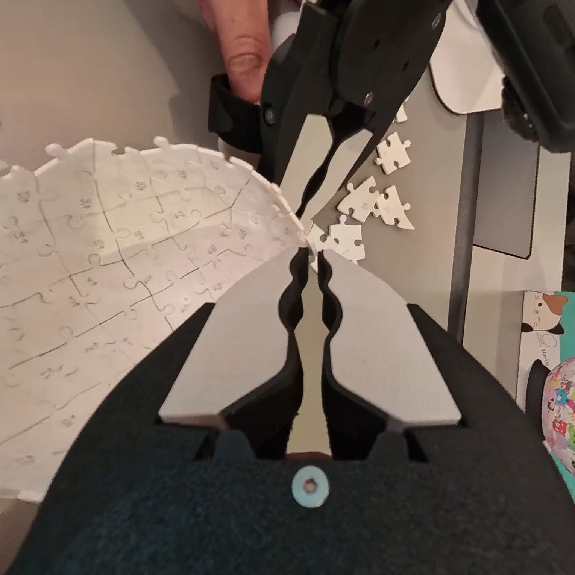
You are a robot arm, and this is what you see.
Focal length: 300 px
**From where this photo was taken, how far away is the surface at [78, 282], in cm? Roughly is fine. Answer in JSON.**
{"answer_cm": 15}

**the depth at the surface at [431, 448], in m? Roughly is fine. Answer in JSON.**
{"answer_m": 0.06}

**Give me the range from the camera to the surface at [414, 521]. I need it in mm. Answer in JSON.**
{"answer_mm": 45}

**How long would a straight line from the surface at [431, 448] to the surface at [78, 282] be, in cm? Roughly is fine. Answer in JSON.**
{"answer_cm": 16}

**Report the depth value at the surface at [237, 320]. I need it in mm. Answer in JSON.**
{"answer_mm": 89}

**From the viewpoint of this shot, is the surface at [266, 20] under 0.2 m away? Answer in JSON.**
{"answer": true}

